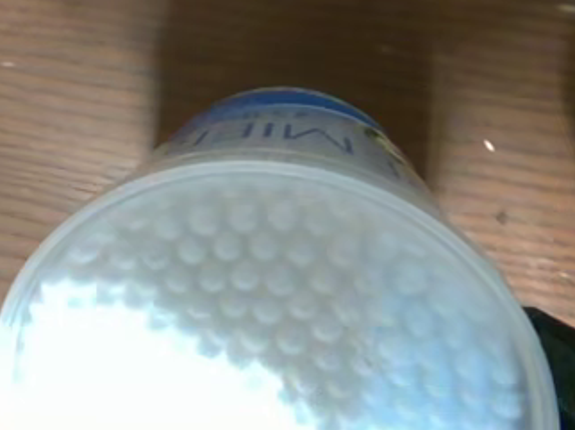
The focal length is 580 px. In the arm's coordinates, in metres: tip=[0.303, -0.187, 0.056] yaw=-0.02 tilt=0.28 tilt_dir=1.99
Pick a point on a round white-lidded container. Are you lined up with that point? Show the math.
Round white-lidded container: at (256, 311)
Spot straight below the gripper: (209, 340)
Gap right in the picture ≈ 0.009 m
Gap up in the picture ≈ 0.015 m
Picture right, in the arm's axes = (cos(yaw), sin(yaw)) = (cos(-0.02), sin(-0.02)) = (1.000, -0.020)
Picture up, in the arm's axes = (-sin(yaw), cos(yaw)) = (0.020, 1.000)
Move = gap right × picture right + gap up × picture up = 0.009 × (1.000, -0.020) + 0.015 × (0.020, 1.000) = (0.009, 0.015) m
Goal = tip + move = (0.303, -0.187) + (0.009, 0.015) = (0.312, -0.172) m
Length of the move = √(0.009² + 0.015²) = 0.017 m
Lined up (within 0.02 m)? 0.017 < 0.02, so yes
